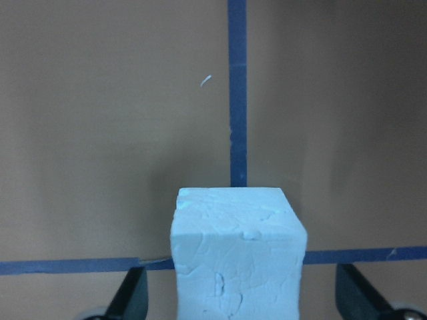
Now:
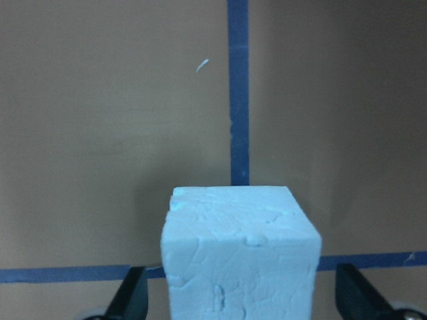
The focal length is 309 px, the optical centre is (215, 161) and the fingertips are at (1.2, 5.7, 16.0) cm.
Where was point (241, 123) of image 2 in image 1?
[239, 131]
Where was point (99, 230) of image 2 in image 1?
[112, 226]
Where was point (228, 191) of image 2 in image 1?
[228, 192]
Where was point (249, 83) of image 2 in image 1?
[247, 96]
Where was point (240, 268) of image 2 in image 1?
[238, 259]
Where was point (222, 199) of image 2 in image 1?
[222, 198]
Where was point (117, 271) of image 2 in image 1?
[128, 263]
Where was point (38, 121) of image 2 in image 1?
[59, 128]
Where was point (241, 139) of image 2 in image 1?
[240, 145]
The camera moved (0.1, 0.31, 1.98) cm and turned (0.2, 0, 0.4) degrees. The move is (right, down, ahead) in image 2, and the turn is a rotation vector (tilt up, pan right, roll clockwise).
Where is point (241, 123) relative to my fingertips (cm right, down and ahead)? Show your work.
Same point in image 1: (239, 131)
Lens distortion: small
Without the rotation = (239, 131) rotated by (-0.2, 0, -0.4) degrees = (239, 132)
Disparity in y = 132 - 123 = 9 px, too small to triangulate
Depth by eye: about 16.1 cm
Right of the camera = (x - centre x) * depth / focal length = (241 - 215) * 16.1 / 309 = 1.4 cm
Down from the camera = (y - centre y) * depth / focal length = (123 - 161) * 16.1 / 309 = -2.0 cm
Offset = (right, down, depth) - fingertips = (1.4, -2.0, 16.1) - (1.2, 5.7, 16.0) = (0.2, -7.7, 0.1) cm
Would the fingertips close on that exact spot? no
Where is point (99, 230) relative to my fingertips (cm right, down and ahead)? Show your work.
Same point in image 1: (112, 226)
Lens distortion: small, but there's too little parallax to triangulate reliably
Depth by eye: about 17.4 cm
Right of the camera = (x - centre x) * depth / focal length = (99 - 215) * 17.4 / 309 = -6.5 cm
Down from the camera = (y - centre y) * depth / focal length = (230 - 161) * 17.4 / 309 = 3.9 cm
Offset = (right, down, depth) - fingertips = (-6.5, 3.9, 17.4) - (1.2, 5.7, 16.0) = (-7.7, -1.8, 1.4) cm
Would the fingertips close on that exact spot? no
